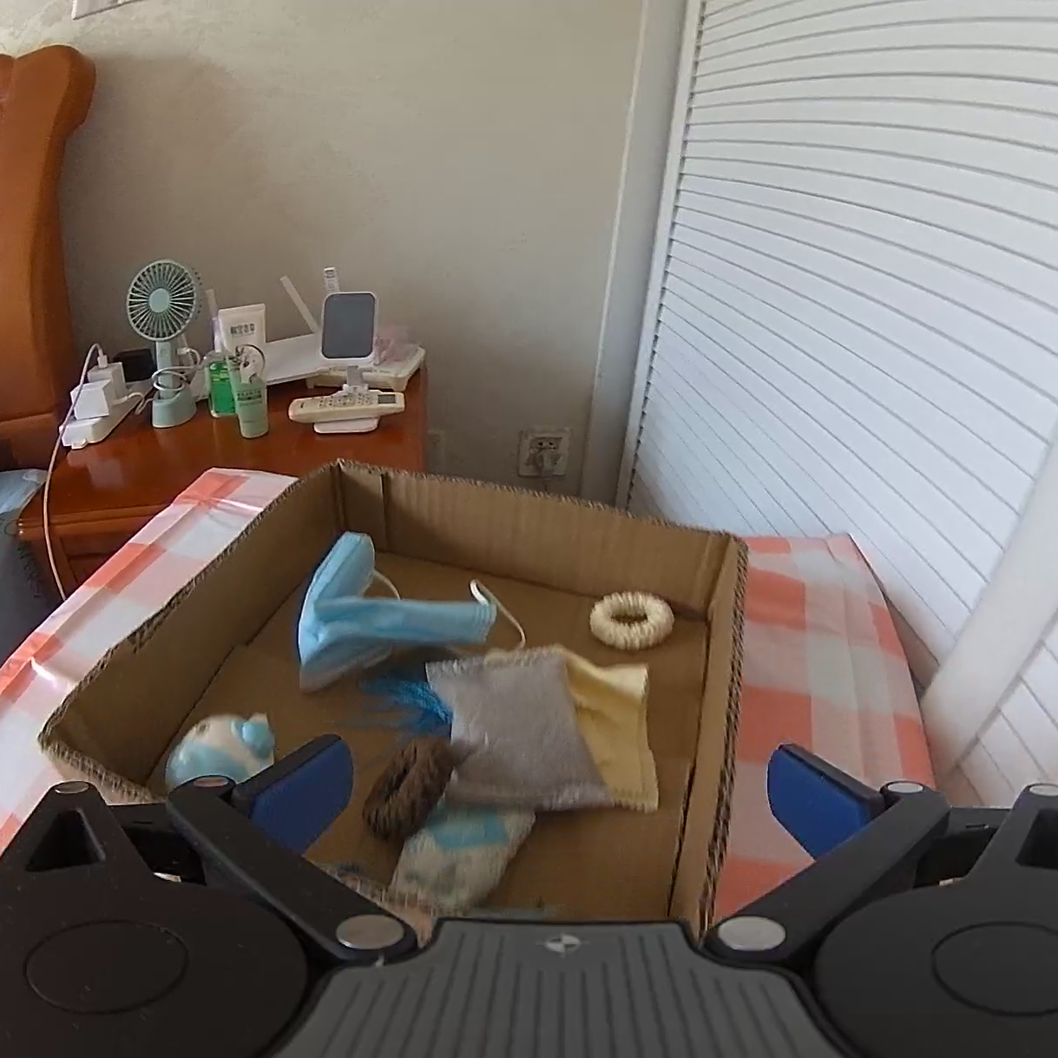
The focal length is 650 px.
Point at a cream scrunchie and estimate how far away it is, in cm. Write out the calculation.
Location: (649, 621)
Opposite edges: (589, 621), (673, 621)
Size in the image = 673 - 589 = 84 px
Actual size ≈ 4.7 cm
Distance from the camera = focal length · actual size / size in the image = 650 · 4.7 / 84 = 36.4 cm
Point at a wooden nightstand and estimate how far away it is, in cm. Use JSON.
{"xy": [108, 487], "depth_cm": 56.6}
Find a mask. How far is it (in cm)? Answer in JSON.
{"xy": [345, 632], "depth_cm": 26.9}
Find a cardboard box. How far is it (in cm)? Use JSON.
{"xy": [220, 648], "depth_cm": 29.7}
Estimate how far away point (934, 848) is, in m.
0.081
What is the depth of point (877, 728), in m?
0.326
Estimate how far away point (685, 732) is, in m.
0.304
